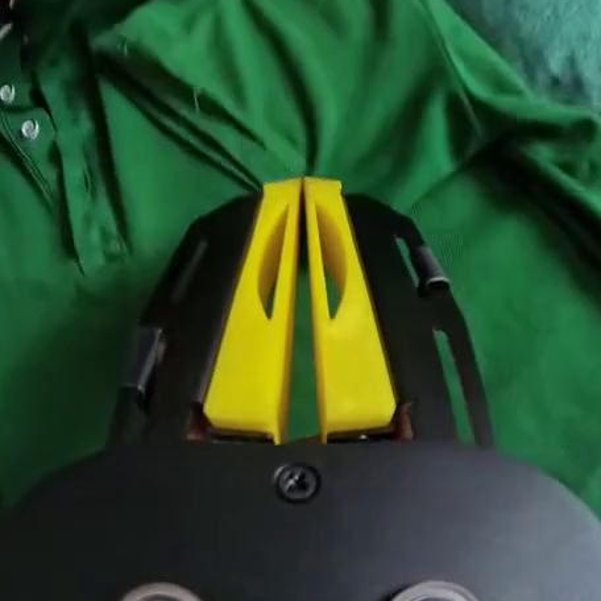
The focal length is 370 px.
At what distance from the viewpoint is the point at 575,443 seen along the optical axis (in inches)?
9.47

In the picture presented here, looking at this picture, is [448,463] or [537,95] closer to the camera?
[448,463]

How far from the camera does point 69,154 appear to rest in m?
0.229

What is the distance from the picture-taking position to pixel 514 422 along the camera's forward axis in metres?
0.240

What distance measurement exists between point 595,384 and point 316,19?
0.348 m

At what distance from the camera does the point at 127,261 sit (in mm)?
230

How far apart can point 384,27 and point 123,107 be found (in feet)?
0.657

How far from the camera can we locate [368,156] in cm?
22.1

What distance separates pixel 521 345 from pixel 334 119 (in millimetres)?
198

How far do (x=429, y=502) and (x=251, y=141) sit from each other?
0.720 feet

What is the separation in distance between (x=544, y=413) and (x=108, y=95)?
1.314 feet

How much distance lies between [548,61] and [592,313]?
0.661ft

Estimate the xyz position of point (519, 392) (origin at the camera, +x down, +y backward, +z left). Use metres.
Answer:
(0.071, -0.235, -0.151)

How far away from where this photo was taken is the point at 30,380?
0.248 metres

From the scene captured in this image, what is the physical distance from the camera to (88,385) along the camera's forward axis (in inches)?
9.62

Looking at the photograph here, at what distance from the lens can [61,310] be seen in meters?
0.238

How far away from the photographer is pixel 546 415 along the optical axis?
23.9 cm

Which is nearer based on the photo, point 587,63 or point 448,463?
point 448,463

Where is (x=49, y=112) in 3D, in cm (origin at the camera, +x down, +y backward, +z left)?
(-14.1, -23.4, 21.1)

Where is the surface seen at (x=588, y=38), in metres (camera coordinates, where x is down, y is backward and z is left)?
(-0.202, -0.199, -0.250)
